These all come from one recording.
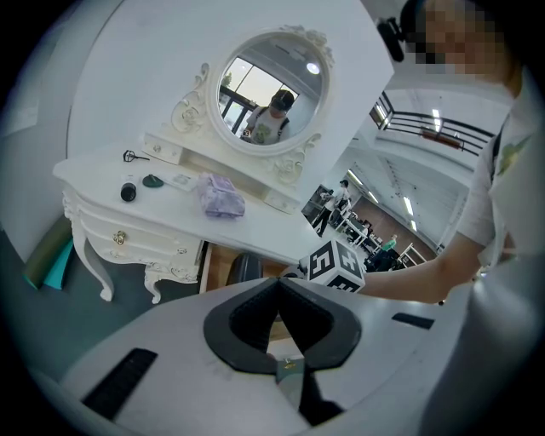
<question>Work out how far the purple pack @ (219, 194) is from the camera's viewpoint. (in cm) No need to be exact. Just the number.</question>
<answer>28</answer>
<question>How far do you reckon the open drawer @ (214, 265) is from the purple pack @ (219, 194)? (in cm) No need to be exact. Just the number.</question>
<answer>21</answer>
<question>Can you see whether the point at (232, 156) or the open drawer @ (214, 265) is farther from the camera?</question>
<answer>point at (232, 156)</answer>
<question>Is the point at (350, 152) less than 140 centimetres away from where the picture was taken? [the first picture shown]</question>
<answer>no</answer>
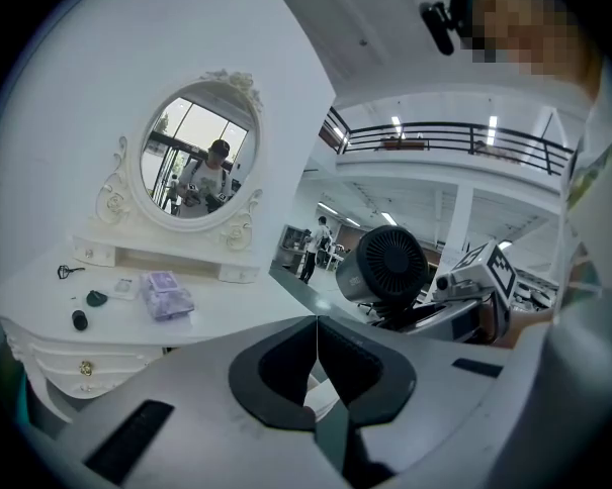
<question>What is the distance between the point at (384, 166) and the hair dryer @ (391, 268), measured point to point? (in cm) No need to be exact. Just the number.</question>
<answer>286</answer>
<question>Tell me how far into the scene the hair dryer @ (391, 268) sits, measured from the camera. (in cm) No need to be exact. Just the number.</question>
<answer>12</answer>
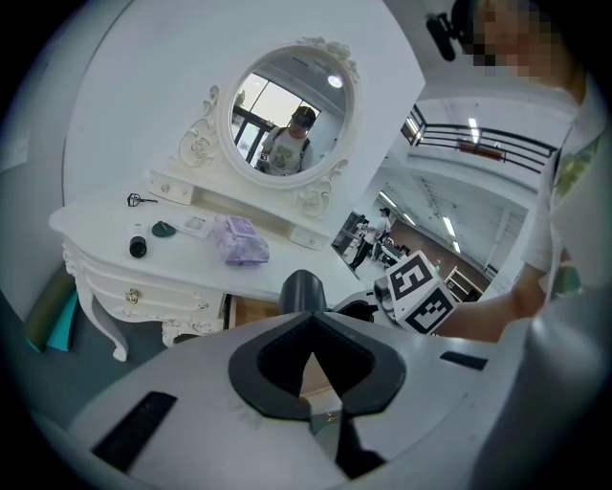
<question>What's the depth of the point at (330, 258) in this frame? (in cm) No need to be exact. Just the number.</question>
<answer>64</answer>
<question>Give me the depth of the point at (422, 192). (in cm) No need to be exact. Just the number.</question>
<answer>291</answer>
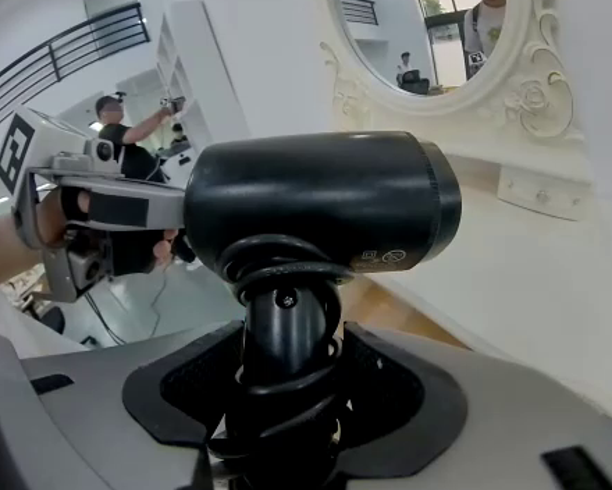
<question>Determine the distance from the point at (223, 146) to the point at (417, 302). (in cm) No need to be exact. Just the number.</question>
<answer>27</answer>
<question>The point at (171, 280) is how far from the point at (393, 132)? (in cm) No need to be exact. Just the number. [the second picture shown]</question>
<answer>376</answer>
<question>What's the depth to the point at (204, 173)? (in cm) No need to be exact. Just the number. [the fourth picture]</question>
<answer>9</answer>
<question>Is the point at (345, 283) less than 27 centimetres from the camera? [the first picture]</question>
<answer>yes</answer>
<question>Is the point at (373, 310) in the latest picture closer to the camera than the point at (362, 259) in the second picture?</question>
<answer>no</answer>
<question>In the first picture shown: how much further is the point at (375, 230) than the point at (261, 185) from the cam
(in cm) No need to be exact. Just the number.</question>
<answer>339</answer>
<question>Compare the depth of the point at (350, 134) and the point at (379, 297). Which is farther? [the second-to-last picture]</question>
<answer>point at (350, 134)</answer>
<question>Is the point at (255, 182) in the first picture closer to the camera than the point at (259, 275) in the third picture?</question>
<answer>no</answer>
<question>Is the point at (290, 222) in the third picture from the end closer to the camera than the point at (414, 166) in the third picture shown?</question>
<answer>no</answer>
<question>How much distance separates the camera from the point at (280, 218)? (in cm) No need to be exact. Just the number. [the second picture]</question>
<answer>85</answer>
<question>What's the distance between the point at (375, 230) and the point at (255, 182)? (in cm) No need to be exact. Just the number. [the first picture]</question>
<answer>515</answer>
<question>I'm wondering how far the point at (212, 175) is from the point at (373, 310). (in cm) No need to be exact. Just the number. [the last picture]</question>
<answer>40</answer>
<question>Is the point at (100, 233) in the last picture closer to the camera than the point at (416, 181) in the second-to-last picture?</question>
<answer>yes</answer>
